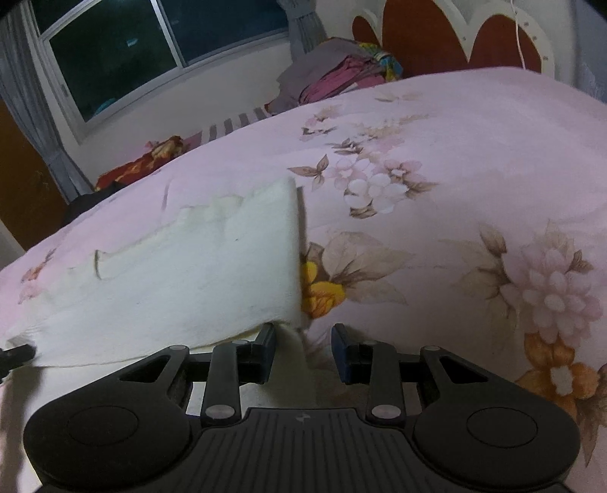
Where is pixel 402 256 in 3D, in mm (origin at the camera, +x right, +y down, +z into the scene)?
(67, -4, 184)

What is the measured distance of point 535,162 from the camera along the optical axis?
0.207m

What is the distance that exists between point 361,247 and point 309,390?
11.0cm

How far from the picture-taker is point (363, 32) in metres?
1.235

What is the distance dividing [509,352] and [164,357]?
0.161 m

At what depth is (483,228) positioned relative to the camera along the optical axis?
0.178m

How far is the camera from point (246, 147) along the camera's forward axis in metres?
0.384

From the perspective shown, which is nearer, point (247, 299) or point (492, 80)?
point (247, 299)

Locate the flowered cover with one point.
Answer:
(455,152)

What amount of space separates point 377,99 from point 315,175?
237 mm

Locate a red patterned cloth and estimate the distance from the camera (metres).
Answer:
[152, 156], 1.147 metres

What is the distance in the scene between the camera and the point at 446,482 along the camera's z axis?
33 millimetres

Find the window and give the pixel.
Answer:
(133, 57)

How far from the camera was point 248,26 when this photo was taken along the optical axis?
1283mm

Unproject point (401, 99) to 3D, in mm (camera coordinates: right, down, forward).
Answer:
(158, -264, 385)

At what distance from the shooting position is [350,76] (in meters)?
1.028

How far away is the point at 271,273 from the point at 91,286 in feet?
0.761

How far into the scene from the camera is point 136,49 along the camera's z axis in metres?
1.168

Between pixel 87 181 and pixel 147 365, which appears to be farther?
pixel 87 181

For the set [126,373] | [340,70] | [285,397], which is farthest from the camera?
[340,70]
